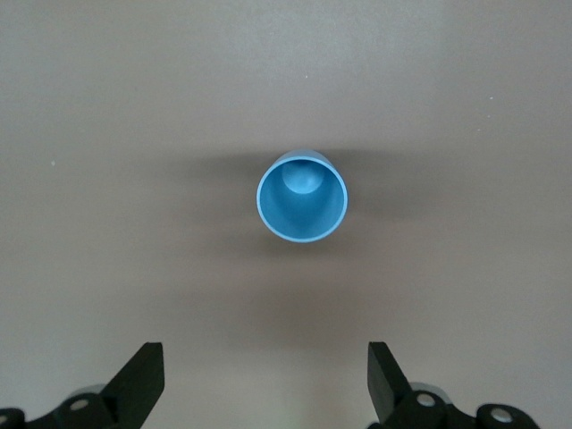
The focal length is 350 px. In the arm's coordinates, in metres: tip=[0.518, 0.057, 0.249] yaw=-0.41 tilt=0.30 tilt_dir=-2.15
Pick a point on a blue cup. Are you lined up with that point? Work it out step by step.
Blue cup: pixel (302, 192)
Where the gripper would land: (290, 192)
Offset right in the picture ≈ 0.014 m
Offset up in the picture ≈ -0.004 m
Picture right, in the arm's axes = (cos(yaw), sin(yaw)) = (cos(-0.41), sin(-0.41)) = (0.917, -0.399)
Picture up, in the arm's axes = (-sin(yaw), cos(yaw)) = (0.399, 0.917)
Move = offset right · picture right + offset up · picture up = 0.014 · (0.917, -0.399) + (-0.004) · (0.399, 0.917) = (0.011, -0.009) m
Goal = tip + move = (0.518, 0.057) + (0.011, -0.009) = (0.529, 0.048) m
Distance to move = √(0.011² + (-0.009)²) = 0.014 m
Lined up (within 0.02 m)? 0.014 < 0.02, so yes
